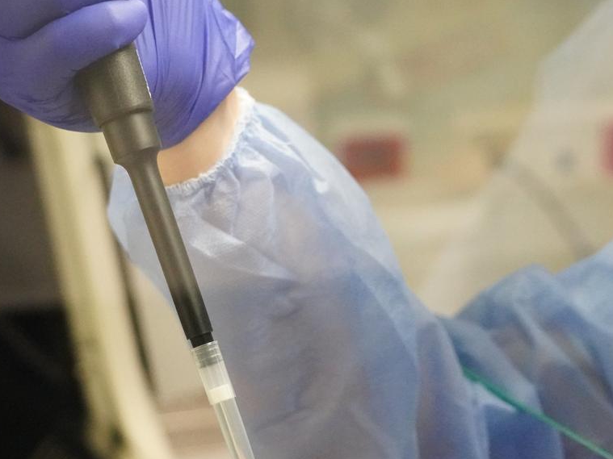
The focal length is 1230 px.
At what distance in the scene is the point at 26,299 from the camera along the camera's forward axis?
1453mm

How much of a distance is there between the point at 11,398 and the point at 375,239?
2.47 ft

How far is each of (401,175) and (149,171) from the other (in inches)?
32.1

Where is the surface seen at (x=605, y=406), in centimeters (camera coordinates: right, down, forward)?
(21, 13, 85)

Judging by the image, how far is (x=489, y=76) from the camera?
1578mm

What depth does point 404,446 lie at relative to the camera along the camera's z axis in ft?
2.80

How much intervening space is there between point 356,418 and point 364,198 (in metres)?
0.16

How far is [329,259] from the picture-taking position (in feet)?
2.66

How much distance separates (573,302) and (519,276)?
51 millimetres

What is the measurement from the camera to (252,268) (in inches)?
31.2

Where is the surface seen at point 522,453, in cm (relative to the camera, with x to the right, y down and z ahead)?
(17, 17, 93)

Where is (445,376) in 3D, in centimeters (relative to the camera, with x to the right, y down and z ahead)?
(10, 11, 88)

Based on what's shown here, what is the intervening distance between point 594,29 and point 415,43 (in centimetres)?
73

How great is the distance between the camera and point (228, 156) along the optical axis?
79 cm

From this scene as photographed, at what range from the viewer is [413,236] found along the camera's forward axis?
3.38 ft

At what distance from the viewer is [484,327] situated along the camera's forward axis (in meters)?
0.91

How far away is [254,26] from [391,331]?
2.97ft

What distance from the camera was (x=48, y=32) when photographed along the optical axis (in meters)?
0.65
